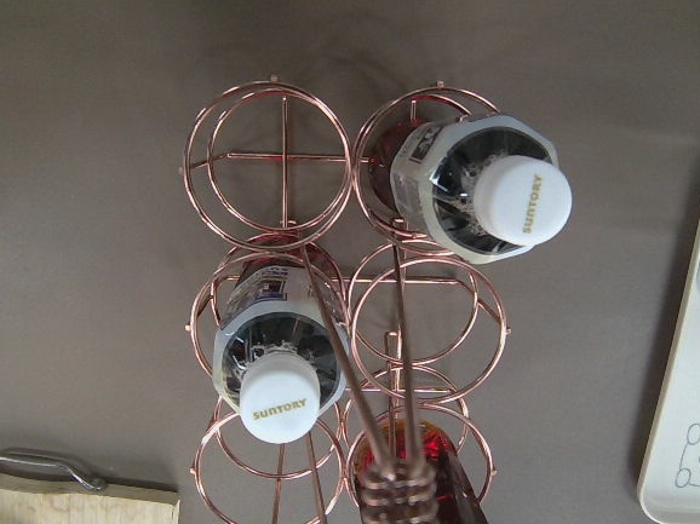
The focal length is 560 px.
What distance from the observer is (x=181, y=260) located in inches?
16.38

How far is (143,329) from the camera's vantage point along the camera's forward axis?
1.407 feet

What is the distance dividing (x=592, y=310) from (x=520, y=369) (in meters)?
0.071

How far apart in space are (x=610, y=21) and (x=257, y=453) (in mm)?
410

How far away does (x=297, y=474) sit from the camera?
45.0 cm

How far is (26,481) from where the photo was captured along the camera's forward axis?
0.455 m

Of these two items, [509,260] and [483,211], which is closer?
[483,211]

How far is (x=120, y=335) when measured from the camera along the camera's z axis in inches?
16.93

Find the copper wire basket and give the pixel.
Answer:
(282,156)

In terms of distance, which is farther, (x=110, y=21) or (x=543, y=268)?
(x=543, y=268)

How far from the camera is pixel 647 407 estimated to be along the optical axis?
1.469 ft

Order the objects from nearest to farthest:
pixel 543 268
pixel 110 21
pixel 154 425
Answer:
1. pixel 110 21
2. pixel 543 268
3. pixel 154 425

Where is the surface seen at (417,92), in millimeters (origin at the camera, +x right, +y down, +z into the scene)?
(46, -115, 383)

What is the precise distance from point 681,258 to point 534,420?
0.166m

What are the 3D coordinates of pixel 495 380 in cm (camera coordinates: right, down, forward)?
(11.5, 9.3, 44.2)

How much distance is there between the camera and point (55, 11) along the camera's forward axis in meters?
0.374

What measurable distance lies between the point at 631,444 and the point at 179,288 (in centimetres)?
38.0

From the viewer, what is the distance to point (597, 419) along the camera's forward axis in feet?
1.477
